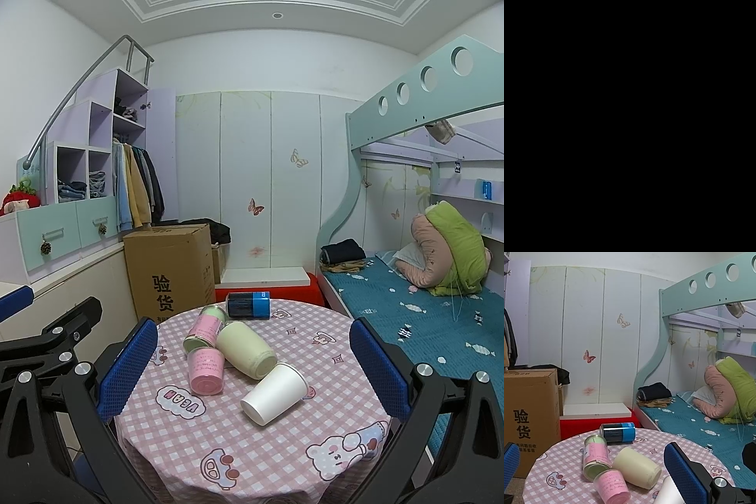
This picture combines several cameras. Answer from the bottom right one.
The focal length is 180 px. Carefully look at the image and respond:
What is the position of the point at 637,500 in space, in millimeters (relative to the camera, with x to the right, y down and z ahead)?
(30, 266, 338)

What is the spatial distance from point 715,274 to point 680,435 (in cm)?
115.1

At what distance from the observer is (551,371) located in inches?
45.67

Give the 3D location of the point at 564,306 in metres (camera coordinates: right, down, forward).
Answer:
(-0.610, -0.719, 1.617)

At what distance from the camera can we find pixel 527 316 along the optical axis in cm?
147.0

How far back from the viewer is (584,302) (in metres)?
1.669

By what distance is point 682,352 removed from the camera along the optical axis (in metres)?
2.072

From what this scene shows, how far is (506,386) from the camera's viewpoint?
945mm

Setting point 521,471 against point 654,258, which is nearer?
point 521,471

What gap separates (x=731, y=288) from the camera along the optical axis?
913 millimetres

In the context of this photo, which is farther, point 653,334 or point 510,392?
point 653,334

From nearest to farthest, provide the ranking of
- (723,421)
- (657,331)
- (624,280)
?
(723,421)
(624,280)
(657,331)

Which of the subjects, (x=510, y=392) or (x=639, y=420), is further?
(x=639, y=420)

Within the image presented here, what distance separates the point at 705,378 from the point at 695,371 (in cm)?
35.4

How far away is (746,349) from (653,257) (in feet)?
4.780

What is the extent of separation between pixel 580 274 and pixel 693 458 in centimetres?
182.7

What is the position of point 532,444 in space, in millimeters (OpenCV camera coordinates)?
(-663, 458, 1065)

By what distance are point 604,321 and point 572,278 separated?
56.3 centimetres

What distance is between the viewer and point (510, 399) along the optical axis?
96.7cm

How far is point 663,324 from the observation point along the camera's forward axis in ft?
6.312

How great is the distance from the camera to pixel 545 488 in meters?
0.330

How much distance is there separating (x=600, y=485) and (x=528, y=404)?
899 millimetres

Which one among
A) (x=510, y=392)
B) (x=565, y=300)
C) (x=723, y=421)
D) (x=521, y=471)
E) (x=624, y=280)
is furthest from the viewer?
(x=624, y=280)
